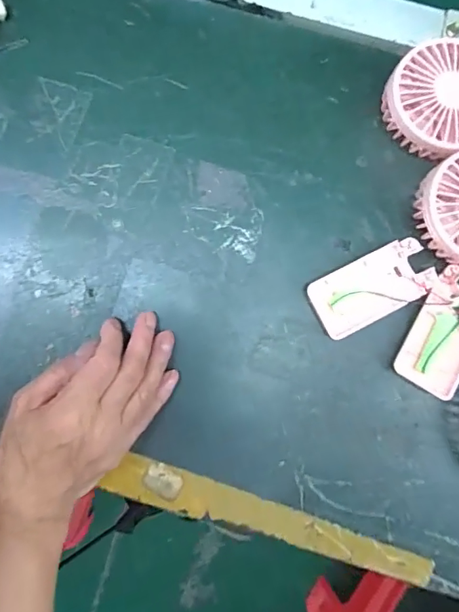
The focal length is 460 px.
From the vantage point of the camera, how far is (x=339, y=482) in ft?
1.18

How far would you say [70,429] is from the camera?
29.7cm

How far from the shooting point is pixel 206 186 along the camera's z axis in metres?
0.36

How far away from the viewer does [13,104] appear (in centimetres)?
35.5

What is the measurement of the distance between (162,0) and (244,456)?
375 millimetres

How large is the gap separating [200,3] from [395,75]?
0.18 meters

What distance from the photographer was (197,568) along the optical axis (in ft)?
3.66

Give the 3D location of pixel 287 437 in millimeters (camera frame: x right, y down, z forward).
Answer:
(42, 91, 358)

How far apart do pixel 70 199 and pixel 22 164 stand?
0.161ft

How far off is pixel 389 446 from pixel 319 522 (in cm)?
7.3

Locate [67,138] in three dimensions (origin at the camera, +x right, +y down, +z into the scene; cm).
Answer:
(-13.2, -13.7, 35.4)

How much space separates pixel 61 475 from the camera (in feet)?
1.02

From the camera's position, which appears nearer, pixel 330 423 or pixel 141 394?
pixel 141 394

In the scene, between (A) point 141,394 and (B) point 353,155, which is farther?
(B) point 353,155

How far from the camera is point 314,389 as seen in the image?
36.2 cm

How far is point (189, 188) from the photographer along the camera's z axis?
0.36m

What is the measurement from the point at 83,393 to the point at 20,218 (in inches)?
6.02

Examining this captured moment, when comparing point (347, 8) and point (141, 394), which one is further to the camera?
point (347, 8)

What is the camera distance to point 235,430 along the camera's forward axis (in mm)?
358

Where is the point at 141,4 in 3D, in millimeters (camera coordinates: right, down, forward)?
(-76, -262, 360)

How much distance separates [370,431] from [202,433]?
4.86 inches
